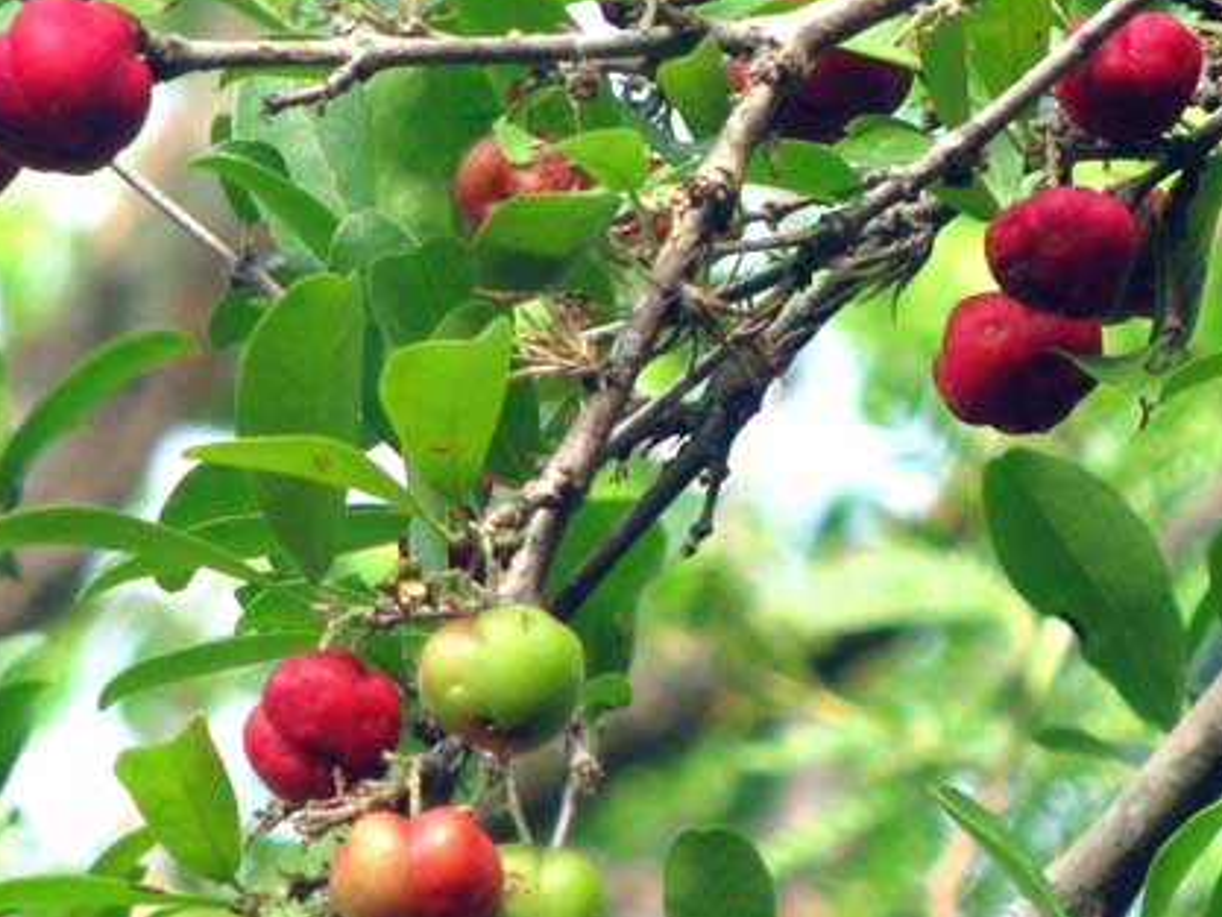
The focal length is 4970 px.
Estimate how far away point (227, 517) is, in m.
0.675
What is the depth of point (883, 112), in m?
0.683
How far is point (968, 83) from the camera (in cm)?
68.5
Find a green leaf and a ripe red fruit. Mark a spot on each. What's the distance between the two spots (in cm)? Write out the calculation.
Green leaf: pixel (306, 402), depth ≈ 61.4 cm
Ripe red fruit: pixel (63, 83), depth ≈ 60.5 cm
Difference across the image ≈ 4.8 cm
Depth difference = 61.4 - 60.5 = 0.9 cm
Straight-line distance = sqrt(difference across the image^2 + depth difference^2) = sqrt(4.8^2 + 0.9^2) = 4.9 cm
